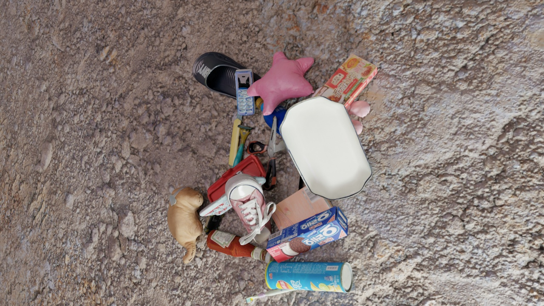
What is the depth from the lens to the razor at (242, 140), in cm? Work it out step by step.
Edges: (247, 126), (232, 167)
True size across the line of sight ≈ 12.4 cm
Size in the image = sqrt((247 - 232)^2 + (167 - 126)^2) = 44 px
Focal length ≈ 390 px
Distance = focal length * true size / size in the image = 390 * 12.4 / 44 = 109.9 cm
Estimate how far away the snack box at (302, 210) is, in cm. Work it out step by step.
Edges: (275, 224), (327, 199)
True size across the line of sight ≈ 14.8 cm
Size in the image = sqrt((327 - 275)^2 + (224 - 199)^2) = 58 px
Distance = focal length * true size / size in the image = 390 * 14.8 / 58 = 99.5 cm
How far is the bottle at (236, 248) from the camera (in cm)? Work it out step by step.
Edges: (206, 237), (273, 259)
True size across the line of sight ≈ 19.5 cm
Size in the image = sqrt((273 - 206)^2 + (259 - 237)^2) = 71 px
Distance = focal length * true size / size in the image = 390 * 19.5 / 71 = 107.1 cm
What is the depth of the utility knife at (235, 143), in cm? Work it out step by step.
Edges: (238, 114), (231, 167)
True size across the line of sight ≈ 15.2 cm
Size in the image = sqrt((238 - 231)^2 + (167 - 114)^2) = 53 px
Distance = focal length * true size / size in the image = 390 * 15.2 / 53 = 111.8 cm
